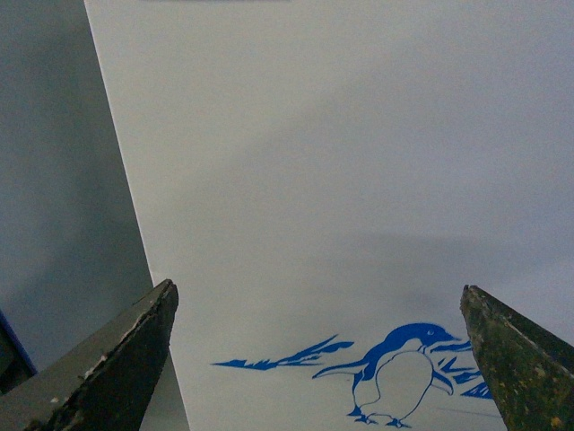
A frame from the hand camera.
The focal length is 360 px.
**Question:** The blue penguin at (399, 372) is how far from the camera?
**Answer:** 24.8 centimetres

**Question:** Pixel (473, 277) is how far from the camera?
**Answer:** 20.2 centimetres

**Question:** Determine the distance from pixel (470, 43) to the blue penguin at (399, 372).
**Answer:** 20.5 centimetres

